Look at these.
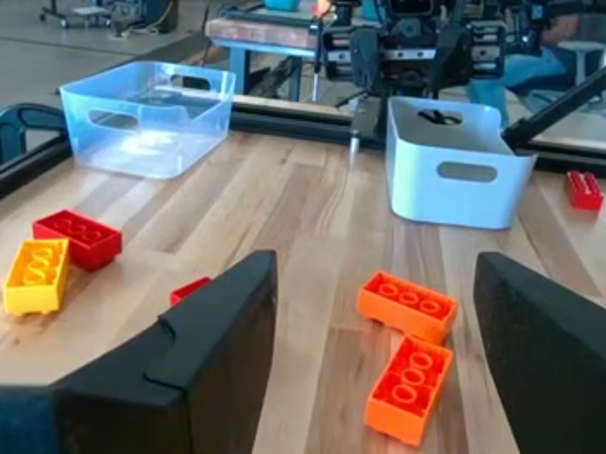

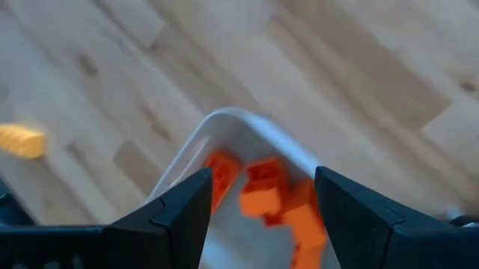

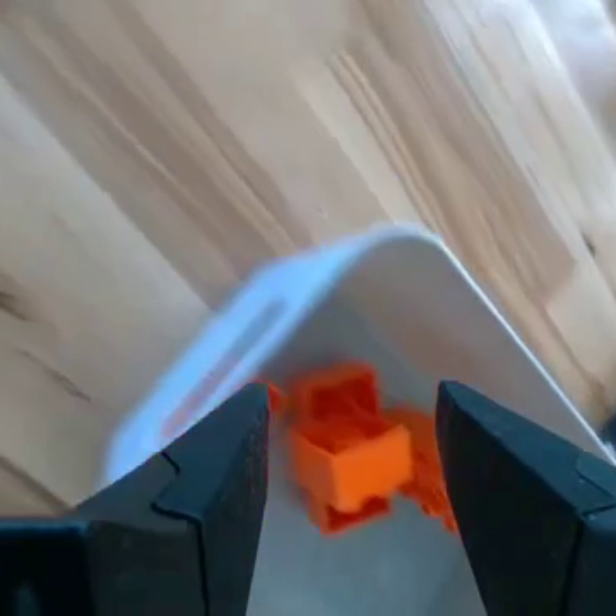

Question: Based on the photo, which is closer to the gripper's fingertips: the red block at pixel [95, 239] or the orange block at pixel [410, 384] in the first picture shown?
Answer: the orange block

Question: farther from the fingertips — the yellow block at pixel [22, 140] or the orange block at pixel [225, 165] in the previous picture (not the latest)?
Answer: the yellow block

